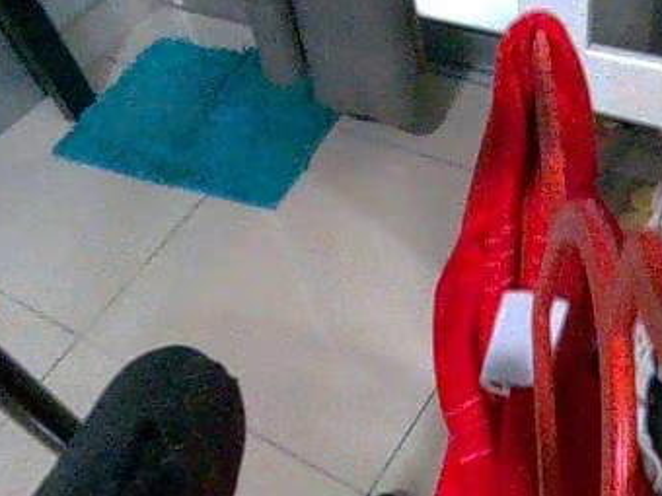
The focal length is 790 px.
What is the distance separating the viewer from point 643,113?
0.668 m

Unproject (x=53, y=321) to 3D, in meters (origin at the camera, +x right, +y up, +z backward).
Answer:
(-0.425, -0.114, -1.220)

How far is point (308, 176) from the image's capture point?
128.0 centimetres

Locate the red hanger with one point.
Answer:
[598, 423]

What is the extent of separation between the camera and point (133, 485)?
0.232ft

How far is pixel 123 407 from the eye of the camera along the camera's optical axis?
81 millimetres

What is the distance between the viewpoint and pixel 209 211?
4.223 feet

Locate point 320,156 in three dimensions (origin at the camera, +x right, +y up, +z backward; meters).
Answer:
(-0.016, 0.150, -1.301)

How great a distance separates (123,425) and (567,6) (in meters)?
0.615

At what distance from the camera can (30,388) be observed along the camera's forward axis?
41.4 cm

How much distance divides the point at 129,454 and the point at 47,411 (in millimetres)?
386

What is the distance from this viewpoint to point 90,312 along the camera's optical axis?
121.6 centimetres

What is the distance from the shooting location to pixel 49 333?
120.9cm
